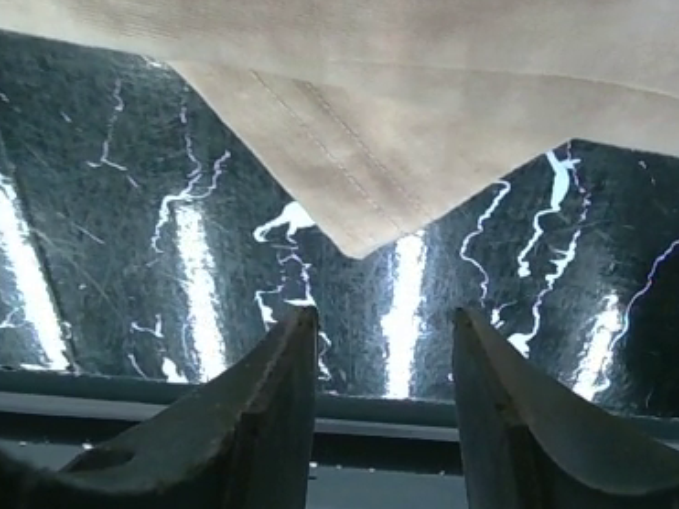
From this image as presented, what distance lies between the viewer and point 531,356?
223mm

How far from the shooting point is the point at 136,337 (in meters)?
0.23

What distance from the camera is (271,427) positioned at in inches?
3.75

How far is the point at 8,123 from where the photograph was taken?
182 millimetres

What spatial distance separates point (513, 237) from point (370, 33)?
75 millimetres

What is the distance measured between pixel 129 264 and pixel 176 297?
1.7 centimetres

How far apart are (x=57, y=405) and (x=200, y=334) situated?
7.4cm

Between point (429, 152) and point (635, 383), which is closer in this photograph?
point (429, 152)

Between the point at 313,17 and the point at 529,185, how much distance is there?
0.237 feet

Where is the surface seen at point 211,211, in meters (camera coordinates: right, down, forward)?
(-0.034, -0.012, 0.195)

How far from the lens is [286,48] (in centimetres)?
14.2

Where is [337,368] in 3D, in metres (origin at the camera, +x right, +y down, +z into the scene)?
(0.000, 0.037, 0.235)

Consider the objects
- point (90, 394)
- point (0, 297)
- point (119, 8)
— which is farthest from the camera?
point (90, 394)

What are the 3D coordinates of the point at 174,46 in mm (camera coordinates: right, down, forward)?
(-32, -40, 140)

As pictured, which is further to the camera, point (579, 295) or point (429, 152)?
point (579, 295)

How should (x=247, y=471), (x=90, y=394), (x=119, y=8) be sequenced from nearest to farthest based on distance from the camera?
(x=247, y=471) < (x=119, y=8) < (x=90, y=394)

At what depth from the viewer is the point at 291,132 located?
0.17 m

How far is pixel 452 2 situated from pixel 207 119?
6.8cm

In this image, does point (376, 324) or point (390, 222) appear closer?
point (390, 222)

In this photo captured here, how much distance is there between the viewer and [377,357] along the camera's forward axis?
0.23m

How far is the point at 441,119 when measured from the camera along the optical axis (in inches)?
6.36

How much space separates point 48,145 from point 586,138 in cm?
13.1

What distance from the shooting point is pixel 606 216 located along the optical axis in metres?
0.18
